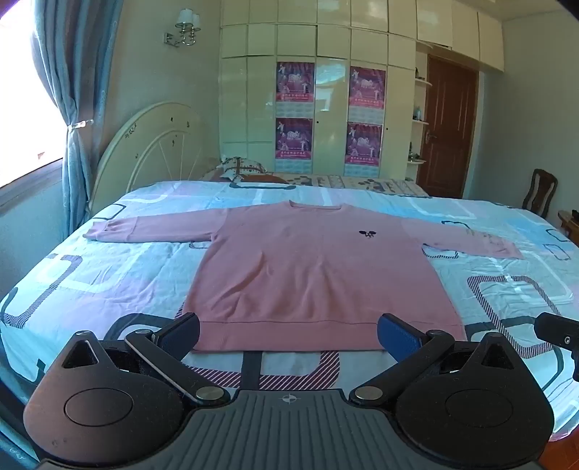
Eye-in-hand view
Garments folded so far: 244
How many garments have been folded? 244 garments
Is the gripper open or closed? It's open.
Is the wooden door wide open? No, the wooden door looks shut.
How far off is the surface at <518, 205> from whoever took this picture? A rough figure will do. 2.27 metres
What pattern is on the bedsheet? It has dark looping bands, some with stripes, on a pale blue and white background.
Which one is more in the foreground, the bed located at <109, 275> or the surface at <418, 210>? the bed located at <109, 275>
I need to know if the pink sweater located at <308, 268> is closer than 0.4 metres to the camera. no
